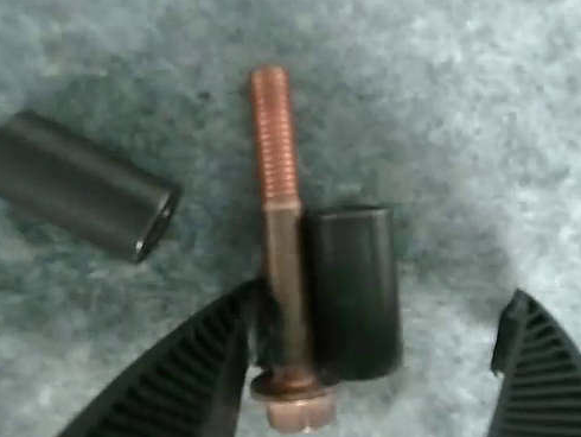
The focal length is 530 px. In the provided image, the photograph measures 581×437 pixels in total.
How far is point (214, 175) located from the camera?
0.384 ft

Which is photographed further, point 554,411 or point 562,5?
point 562,5

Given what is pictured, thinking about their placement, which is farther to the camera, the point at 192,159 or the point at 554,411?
the point at 192,159

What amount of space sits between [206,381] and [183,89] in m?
0.060

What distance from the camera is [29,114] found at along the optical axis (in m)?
0.106

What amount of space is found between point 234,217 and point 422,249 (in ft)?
0.141

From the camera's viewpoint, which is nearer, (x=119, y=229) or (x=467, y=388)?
(x=119, y=229)

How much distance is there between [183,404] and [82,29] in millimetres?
78

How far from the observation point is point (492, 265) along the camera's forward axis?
121 mm

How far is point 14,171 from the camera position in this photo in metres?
0.102

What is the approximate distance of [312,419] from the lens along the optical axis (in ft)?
0.347

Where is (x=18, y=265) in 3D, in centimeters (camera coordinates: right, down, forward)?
(-5.7, 1.0, 11.6)

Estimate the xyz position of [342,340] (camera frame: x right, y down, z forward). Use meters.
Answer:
(0.010, 0.024, 0.107)

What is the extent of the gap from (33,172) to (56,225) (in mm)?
11

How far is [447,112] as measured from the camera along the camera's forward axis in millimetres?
118

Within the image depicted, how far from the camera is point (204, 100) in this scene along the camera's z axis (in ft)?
0.379

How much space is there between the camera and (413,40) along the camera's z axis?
0.382 ft

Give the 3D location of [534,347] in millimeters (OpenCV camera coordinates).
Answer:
(45, 24, 99)

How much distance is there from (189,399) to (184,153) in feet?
0.168

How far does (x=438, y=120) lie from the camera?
118mm

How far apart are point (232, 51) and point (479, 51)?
0.180 ft
